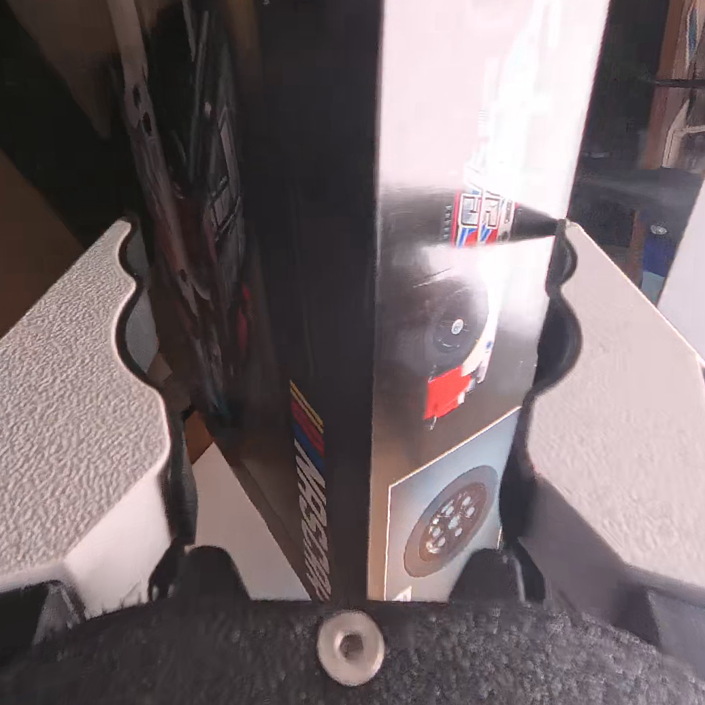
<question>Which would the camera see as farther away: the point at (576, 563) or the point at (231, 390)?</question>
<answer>point at (231, 390)</answer>
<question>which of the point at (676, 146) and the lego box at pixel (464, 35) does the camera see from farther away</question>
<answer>point at (676, 146)</answer>
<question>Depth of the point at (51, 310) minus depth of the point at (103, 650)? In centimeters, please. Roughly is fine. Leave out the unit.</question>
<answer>4</answer>
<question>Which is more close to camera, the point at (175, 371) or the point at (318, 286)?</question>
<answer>point at (318, 286)</answer>
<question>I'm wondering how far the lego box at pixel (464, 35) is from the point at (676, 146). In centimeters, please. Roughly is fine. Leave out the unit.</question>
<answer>172</answer>
